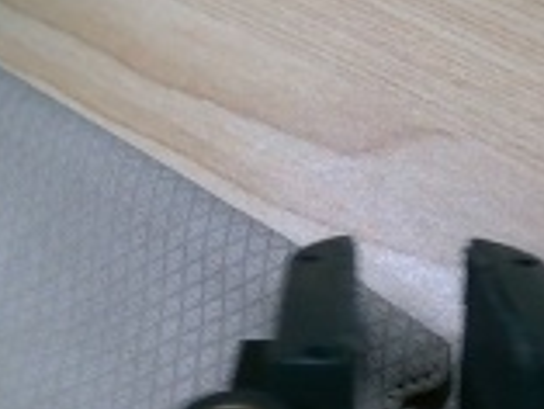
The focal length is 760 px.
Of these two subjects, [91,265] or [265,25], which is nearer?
[91,265]

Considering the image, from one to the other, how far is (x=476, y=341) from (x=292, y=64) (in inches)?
3.09

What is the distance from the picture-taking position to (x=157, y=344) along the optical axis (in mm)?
103

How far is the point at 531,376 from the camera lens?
6.9 centimetres

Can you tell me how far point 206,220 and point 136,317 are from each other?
2.2 centimetres

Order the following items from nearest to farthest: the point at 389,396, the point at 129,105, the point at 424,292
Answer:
the point at 389,396 < the point at 424,292 < the point at 129,105

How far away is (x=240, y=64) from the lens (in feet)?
0.493

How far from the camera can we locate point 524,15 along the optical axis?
145mm

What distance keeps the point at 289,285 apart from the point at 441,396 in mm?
26

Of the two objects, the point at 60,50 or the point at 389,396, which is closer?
the point at 389,396

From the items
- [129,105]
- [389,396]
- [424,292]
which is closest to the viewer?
[389,396]

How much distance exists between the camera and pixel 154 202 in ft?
0.439

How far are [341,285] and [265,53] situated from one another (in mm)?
76

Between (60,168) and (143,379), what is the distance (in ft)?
0.180

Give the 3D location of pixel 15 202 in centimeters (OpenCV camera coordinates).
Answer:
(-4.5, 0.0, 14.0)

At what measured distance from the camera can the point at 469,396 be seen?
9.3 cm

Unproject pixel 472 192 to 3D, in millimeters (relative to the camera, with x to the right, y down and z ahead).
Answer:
(34, -2, 125)

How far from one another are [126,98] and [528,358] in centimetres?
10.2

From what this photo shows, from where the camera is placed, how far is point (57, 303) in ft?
0.417

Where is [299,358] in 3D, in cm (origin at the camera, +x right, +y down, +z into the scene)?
(0.3, 1.5, 7.1)

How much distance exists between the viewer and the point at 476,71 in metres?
0.139

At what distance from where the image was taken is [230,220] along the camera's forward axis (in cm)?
12.2

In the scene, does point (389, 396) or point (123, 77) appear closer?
point (389, 396)
